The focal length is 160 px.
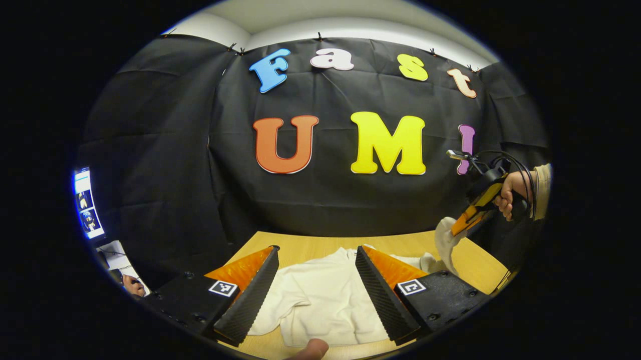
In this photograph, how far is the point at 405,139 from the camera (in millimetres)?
573

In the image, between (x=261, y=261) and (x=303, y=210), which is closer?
(x=261, y=261)

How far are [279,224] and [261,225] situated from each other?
4.43 inches

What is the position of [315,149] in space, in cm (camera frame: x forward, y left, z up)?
(64.3, 1.7, 15.4)

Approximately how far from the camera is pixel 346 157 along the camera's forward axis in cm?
62.0

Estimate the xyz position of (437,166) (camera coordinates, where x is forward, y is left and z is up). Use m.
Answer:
(0.577, -0.535, 0.082)

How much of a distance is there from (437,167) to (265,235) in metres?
0.862

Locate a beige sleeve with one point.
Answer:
(542, 185)

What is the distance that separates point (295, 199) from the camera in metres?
0.665

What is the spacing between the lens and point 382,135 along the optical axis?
0.582 metres

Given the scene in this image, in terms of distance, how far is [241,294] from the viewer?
0.204ft

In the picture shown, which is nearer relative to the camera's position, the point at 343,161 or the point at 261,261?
the point at 261,261

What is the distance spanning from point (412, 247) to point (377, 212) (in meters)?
0.264

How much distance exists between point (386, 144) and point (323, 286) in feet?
1.977

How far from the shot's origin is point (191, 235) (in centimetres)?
57.6

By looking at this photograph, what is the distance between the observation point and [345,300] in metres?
0.273

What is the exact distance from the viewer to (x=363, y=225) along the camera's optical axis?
0.662 metres

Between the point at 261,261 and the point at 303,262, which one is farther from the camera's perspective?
the point at 303,262
